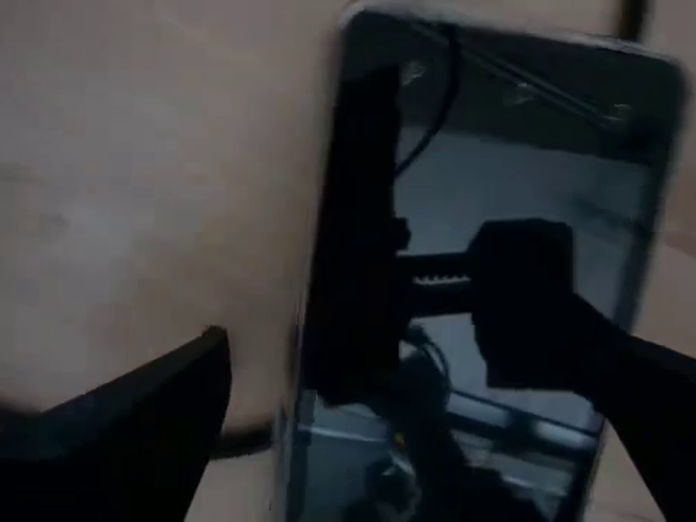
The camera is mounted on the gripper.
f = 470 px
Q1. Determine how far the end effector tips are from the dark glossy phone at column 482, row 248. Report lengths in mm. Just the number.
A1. 27

